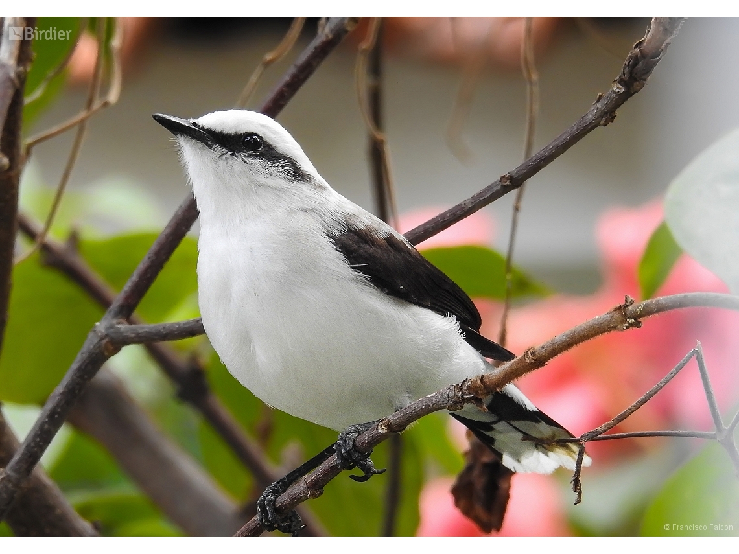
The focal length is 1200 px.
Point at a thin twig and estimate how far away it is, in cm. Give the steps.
Location: (384, 214)
Edges: (376, 25), (391, 534)
Apparent size = √((391 − 376)² + (534 − 25)²) = 509 px
Real size ≈ 16.3 cm
Depth = focal length × real size ÷ apparent size = 1200 × 16.3 ÷ 509 = 38.4 cm
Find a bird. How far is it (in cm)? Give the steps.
Location: (333, 301)
Edges: (156, 118), (546, 473)
Apparent size = √((546 − 156)² + (473 − 118)²) = 527 px
Real size ≈ 13.8 cm
Depth = focal length × real size ÷ apparent size = 1200 × 13.8 ÷ 527 = 31.4 cm
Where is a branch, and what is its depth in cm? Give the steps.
Location: (556, 147)
Edges: (157, 339), (679, 25)
Apparent size = √((679 − 157)² + (339 − 25)²) = 609 px
Real size ≈ 15.0 cm
Depth = focal length × real size ÷ apparent size = 1200 × 15.0 ÷ 609 = 29.6 cm
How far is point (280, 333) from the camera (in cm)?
30.1
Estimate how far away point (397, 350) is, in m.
0.31
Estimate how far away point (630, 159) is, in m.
0.37
